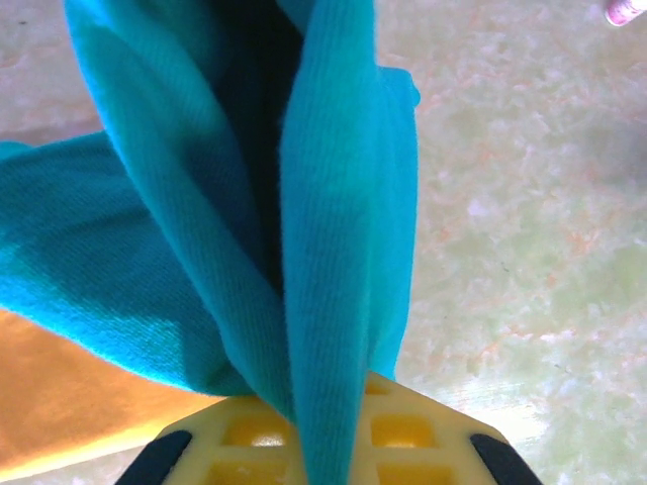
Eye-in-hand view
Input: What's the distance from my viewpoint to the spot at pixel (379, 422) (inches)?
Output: Measured from the camera, the spot at pixel (379, 422) is 2.7 in away.
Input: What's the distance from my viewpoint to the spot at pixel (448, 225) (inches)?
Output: Measured from the camera, the spot at pixel (448, 225) is 15.4 in away.
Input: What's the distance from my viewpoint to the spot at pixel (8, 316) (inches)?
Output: Measured from the camera, the spot at pixel (8, 316) is 10.9 in away.
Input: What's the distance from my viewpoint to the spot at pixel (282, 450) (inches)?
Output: Measured from the camera, the spot at pixel (282, 450) is 2.4 in away.
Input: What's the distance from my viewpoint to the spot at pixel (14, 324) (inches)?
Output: Measured from the camera, the spot at pixel (14, 324) is 10.9 in away.
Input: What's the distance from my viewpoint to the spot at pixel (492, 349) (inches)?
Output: Measured from the camera, the spot at pixel (492, 349) is 15.4 in away.
